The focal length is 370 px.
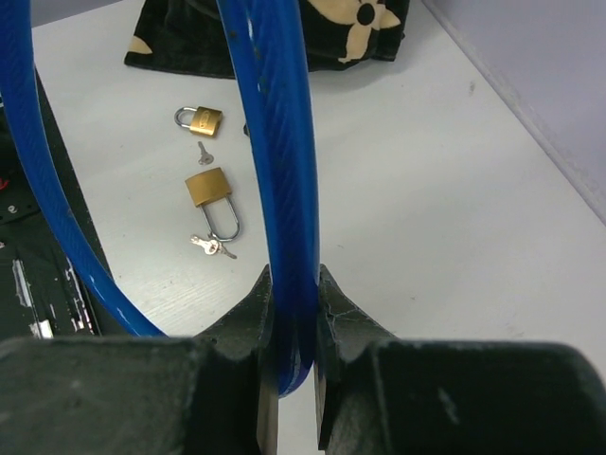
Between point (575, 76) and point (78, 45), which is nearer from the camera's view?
point (575, 76)

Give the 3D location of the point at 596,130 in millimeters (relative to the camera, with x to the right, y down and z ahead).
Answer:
(429, -144, 535)

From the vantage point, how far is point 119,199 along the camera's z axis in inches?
21.65

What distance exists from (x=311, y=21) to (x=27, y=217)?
1.621 feet

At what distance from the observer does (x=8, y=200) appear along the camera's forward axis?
526mm

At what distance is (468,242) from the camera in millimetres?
555

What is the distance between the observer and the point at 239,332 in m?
0.081

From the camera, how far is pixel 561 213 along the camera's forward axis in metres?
0.578

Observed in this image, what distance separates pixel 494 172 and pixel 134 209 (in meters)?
0.567

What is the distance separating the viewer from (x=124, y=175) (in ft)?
1.847

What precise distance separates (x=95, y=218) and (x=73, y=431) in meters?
0.584

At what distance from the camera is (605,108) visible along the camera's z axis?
20.19 inches

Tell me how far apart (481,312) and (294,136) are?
52.8 cm

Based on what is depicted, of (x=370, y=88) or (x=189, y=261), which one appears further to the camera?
(x=370, y=88)

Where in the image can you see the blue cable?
(281,199)

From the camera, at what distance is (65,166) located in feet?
1.858

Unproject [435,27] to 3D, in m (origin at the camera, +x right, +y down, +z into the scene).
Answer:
(0.252, -0.384, 0.698)

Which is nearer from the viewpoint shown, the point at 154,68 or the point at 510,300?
the point at 510,300
